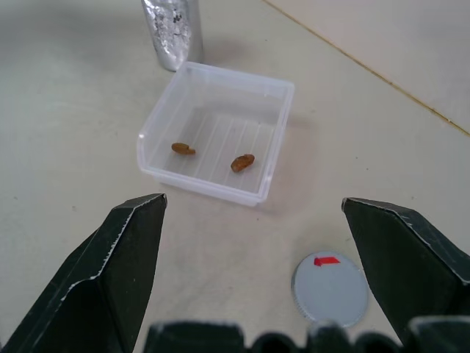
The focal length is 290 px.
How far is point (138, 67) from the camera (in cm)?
31.9
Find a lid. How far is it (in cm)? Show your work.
Location: (330, 290)
Edge pixels: (324, 318), (337, 253)
Span in pixels = √((337 − 324)² + (318 − 253)²) = 66 px
True span ≈ 4.6 cm
Depth = focal length × true span ÷ span in pixels = 290 × 4.6 ÷ 66 = 20.2 cm
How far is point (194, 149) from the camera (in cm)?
26.6
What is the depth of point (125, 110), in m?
0.286
